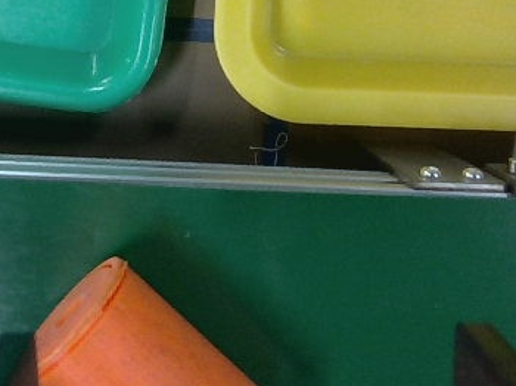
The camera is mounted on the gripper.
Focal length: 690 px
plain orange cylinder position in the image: (157, 374)
